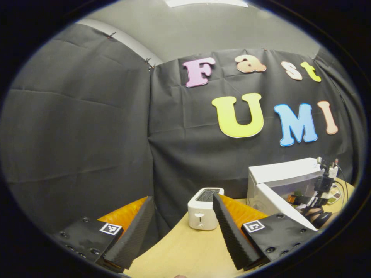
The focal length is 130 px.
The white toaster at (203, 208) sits 415 mm from the camera.
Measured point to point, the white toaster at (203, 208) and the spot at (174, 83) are 1055 mm apart.
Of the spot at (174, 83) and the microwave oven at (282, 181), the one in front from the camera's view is the microwave oven at (282, 181).
